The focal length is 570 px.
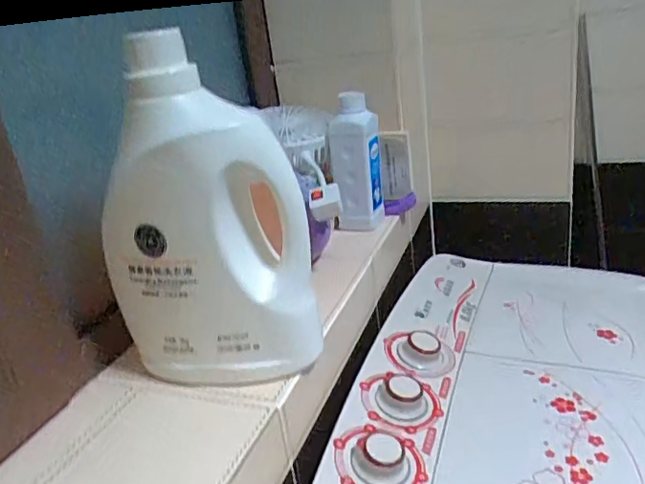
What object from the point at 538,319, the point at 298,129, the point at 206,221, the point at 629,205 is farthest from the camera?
the point at 629,205

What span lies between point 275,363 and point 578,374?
371 mm

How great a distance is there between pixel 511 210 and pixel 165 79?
83.4 cm

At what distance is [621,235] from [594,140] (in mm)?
256

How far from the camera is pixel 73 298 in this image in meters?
0.57

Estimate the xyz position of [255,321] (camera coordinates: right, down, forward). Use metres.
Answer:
(-0.060, 0.071, 0.510)

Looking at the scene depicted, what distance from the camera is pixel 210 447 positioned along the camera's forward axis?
50.9 cm

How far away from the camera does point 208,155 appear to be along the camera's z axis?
18.31 inches

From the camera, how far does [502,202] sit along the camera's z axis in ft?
3.62

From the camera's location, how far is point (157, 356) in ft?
1.81

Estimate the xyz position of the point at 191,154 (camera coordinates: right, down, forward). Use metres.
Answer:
(-0.105, -0.071, 0.460)

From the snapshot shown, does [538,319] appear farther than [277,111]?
No

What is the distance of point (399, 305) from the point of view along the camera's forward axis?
0.78 meters

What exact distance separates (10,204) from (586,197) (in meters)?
1.06

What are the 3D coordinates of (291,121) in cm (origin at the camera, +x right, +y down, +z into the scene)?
(-4.8, -18.7, 88.1)

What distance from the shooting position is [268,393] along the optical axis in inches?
20.51

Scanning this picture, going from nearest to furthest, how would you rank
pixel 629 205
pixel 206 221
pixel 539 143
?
pixel 206 221 < pixel 539 143 < pixel 629 205

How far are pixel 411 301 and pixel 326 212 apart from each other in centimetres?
21.4

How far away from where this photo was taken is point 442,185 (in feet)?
3.25

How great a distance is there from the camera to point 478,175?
39.07 inches

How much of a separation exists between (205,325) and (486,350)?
15.05 inches

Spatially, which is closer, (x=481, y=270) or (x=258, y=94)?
(x=481, y=270)

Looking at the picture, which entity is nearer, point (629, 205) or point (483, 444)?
point (483, 444)
